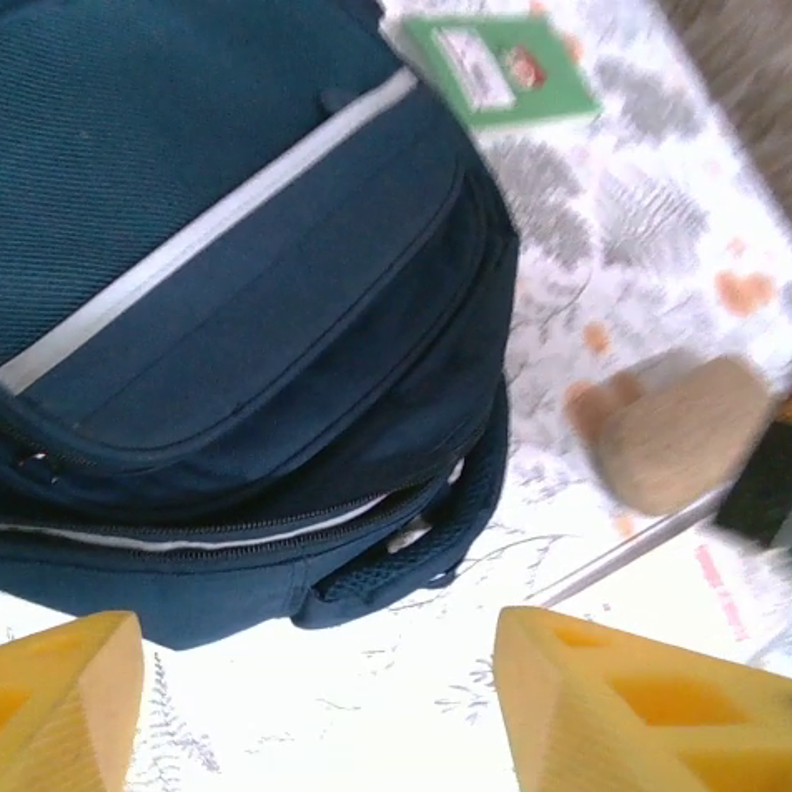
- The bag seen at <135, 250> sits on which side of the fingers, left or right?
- I'd say left.
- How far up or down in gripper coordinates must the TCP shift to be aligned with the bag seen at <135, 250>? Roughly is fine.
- The gripper should go 2 centimeters up.
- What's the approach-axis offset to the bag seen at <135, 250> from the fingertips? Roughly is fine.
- It's 15 centimeters.
